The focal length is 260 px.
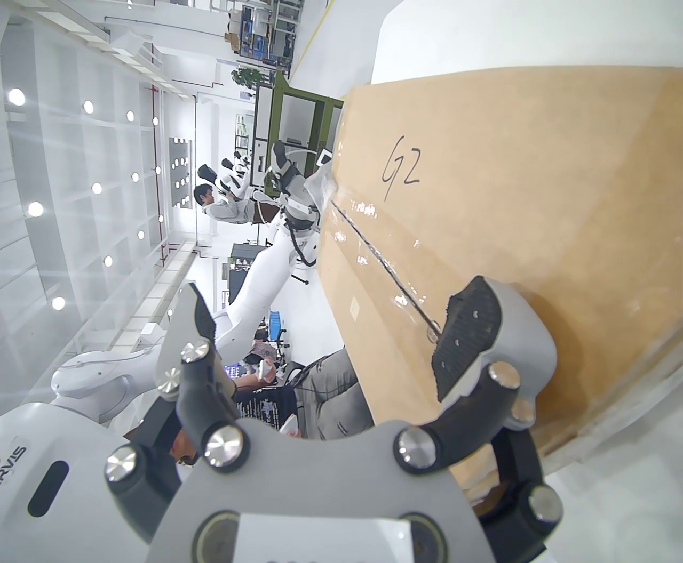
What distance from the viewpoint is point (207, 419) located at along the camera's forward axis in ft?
0.212

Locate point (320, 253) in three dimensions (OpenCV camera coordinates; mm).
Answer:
(-18, -28, 360)

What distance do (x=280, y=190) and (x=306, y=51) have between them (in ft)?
16.446

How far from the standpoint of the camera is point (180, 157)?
6062 millimetres

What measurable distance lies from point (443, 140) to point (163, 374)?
163 millimetres

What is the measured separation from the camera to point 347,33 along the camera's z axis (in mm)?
2500

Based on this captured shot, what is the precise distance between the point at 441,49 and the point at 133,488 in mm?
540

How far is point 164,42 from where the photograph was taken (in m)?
4.919

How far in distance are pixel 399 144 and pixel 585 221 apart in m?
0.126

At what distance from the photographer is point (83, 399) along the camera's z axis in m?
0.437

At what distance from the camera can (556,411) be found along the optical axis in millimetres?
80

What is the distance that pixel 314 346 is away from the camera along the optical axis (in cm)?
310.8

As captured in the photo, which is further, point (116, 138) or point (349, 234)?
point (116, 138)

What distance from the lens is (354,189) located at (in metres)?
0.243

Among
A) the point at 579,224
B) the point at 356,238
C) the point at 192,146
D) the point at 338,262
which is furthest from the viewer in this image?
the point at 192,146

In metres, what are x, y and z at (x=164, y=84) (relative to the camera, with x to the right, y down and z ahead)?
(-3.939, -4.431, 5.587)

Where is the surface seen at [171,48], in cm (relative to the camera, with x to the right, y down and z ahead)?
(-344.0, -481.1, 498.9)

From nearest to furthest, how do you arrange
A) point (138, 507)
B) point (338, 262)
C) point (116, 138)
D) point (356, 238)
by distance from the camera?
point (138, 507), point (356, 238), point (338, 262), point (116, 138)

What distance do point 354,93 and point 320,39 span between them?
4.359 metres

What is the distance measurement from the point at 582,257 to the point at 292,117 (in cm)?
197.3

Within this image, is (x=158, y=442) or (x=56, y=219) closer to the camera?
(x=158, y=442)

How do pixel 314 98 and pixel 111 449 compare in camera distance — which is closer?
pixel 111 449

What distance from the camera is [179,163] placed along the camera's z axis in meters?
6.093
